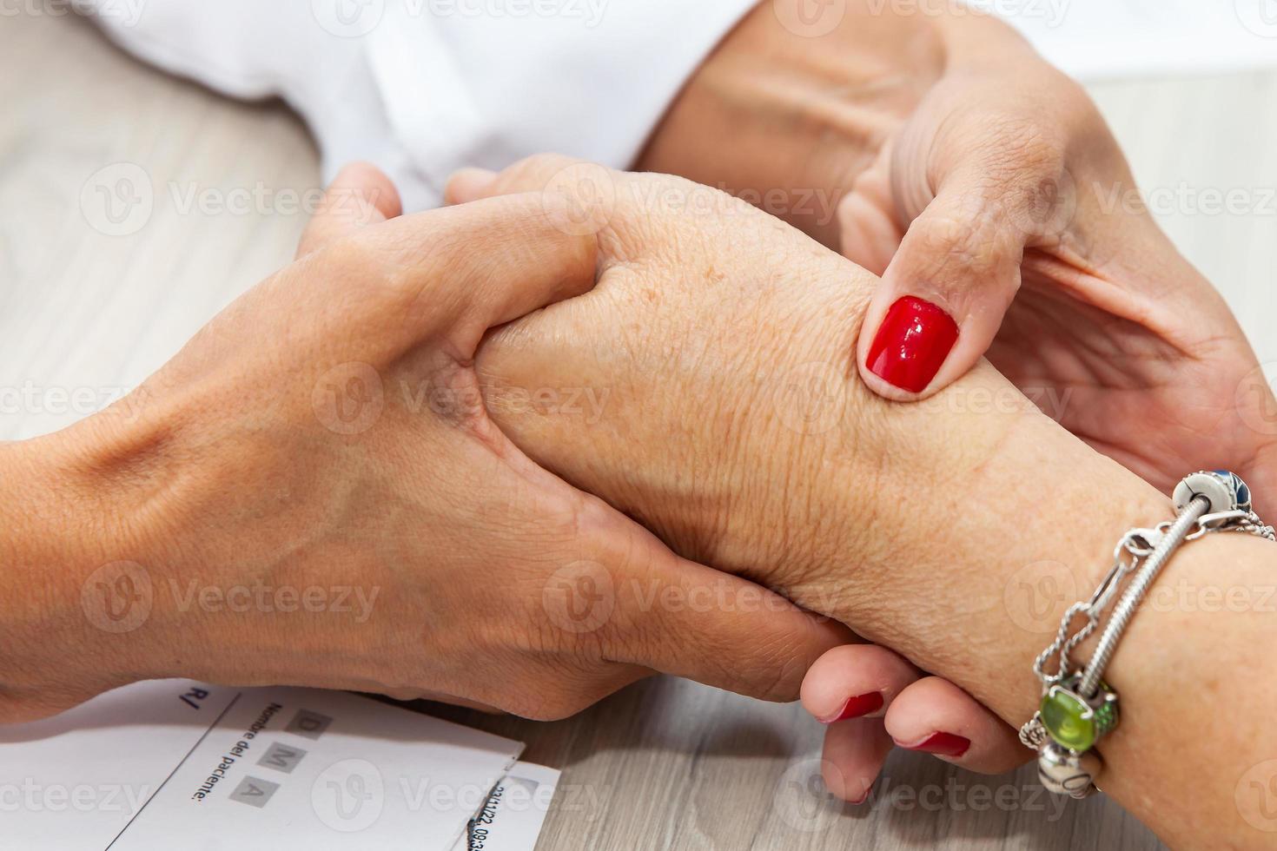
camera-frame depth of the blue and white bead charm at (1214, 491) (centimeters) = 32
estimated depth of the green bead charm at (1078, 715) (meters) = 0.31
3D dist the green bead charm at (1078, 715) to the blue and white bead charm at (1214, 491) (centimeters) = 5
